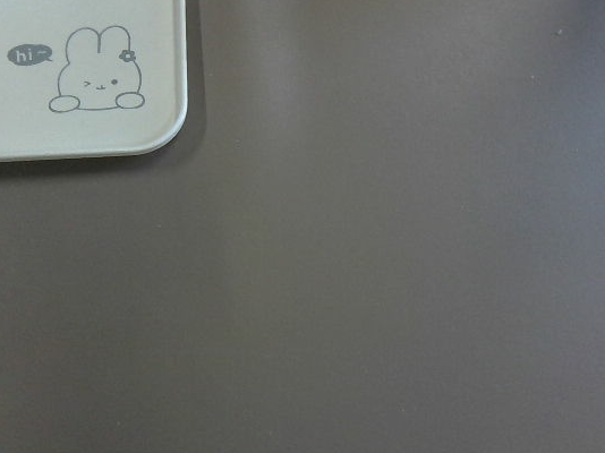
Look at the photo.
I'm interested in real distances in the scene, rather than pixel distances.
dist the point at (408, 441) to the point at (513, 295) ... 108 millimeters
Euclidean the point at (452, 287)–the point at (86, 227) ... 225 millimeters
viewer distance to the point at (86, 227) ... 322 millimeters
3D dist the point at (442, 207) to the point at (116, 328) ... 210 millimeters
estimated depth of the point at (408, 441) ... 297 millimeters
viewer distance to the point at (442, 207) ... 334 millimeters
